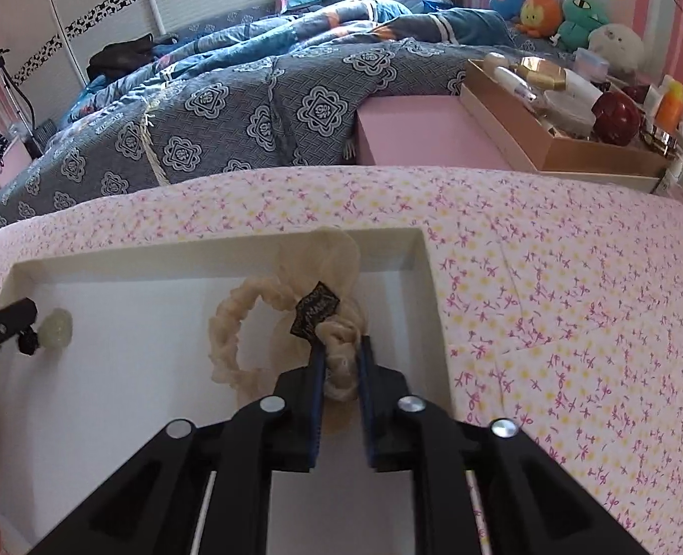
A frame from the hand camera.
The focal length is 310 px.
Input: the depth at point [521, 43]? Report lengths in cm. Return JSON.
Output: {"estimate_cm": 61.3}
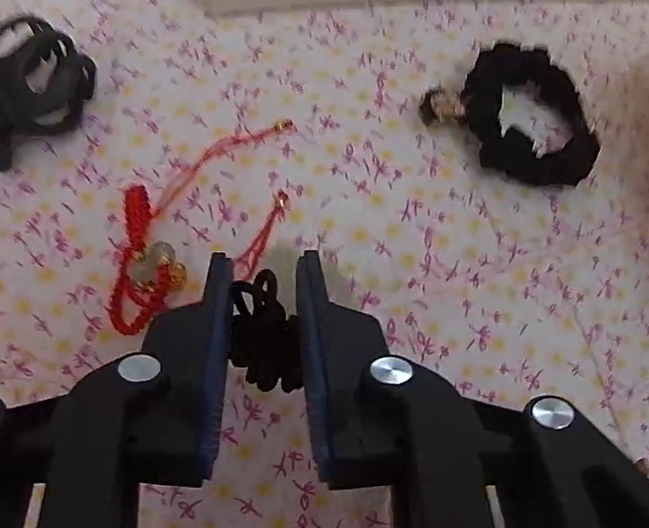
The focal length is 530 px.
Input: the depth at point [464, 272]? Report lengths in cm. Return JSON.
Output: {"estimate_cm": 17.3}
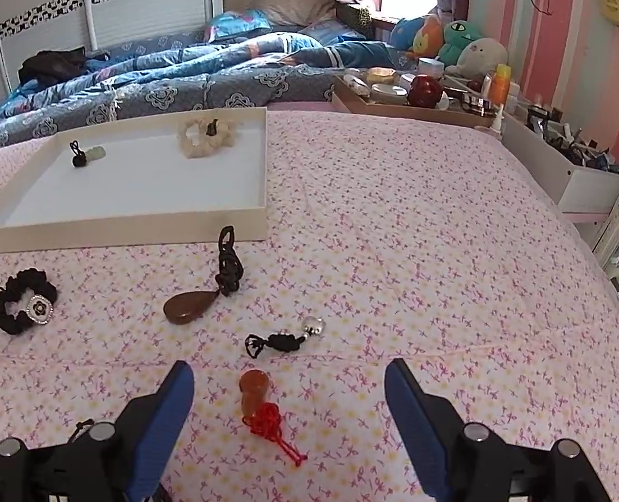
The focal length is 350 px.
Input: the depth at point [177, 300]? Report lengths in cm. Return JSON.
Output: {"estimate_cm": 22.9}
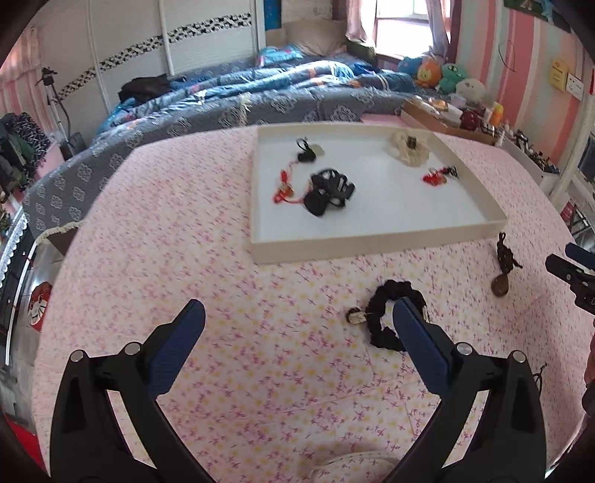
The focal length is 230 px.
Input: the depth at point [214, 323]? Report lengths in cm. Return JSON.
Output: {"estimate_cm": 17.9}
